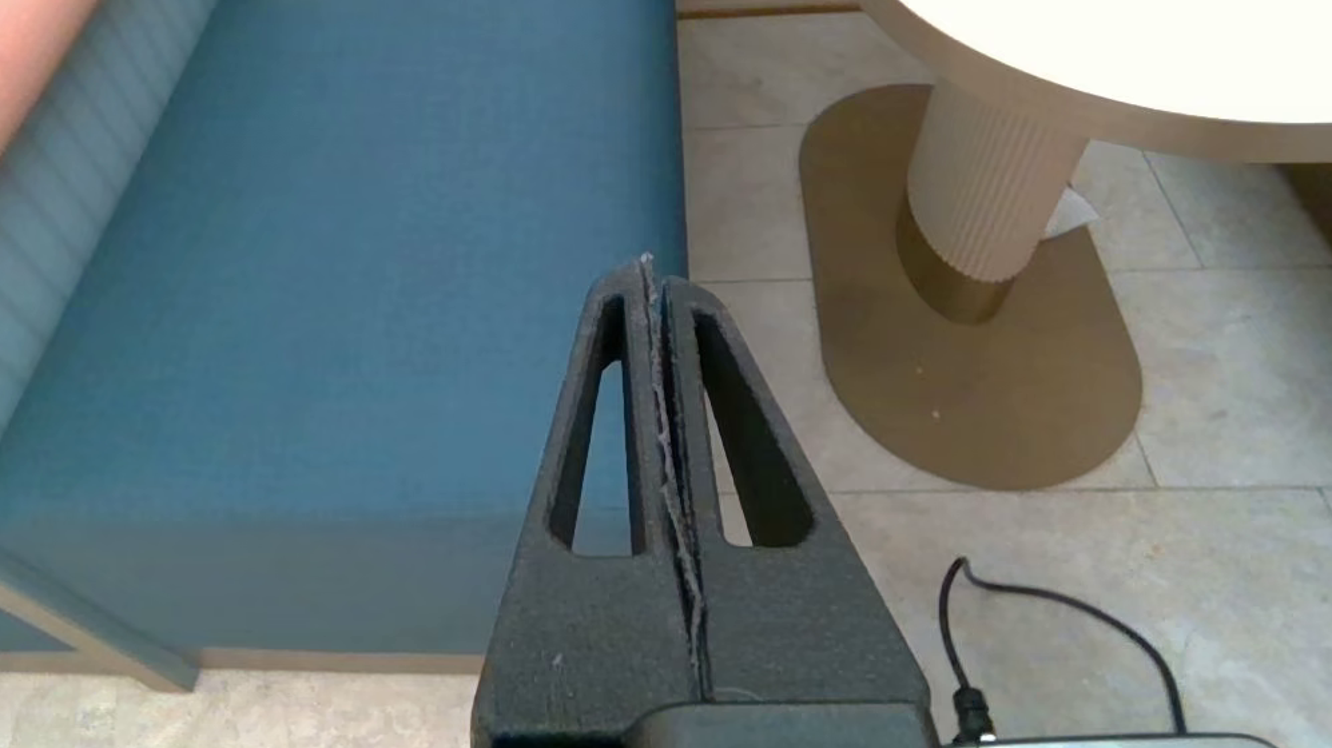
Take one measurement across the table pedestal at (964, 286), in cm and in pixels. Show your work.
Real span ≈ 39.0 cm
Endpoints: (819, 321), (1097, 255)
Apparent span = √((1097 - 819)² + (321 - 255)²) = 286 px
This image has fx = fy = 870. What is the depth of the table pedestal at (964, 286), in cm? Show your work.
Distance = focal length × real span / apparent span = 870 × 39.0 / 286 = 118.6 cm
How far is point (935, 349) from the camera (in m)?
1.09
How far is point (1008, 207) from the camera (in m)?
0.98
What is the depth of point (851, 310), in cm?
114.0
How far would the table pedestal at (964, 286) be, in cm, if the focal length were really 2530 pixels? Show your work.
Distance = focal length × real span / apparent span = 2530 × 39.0 / 286 = 345.0 cm
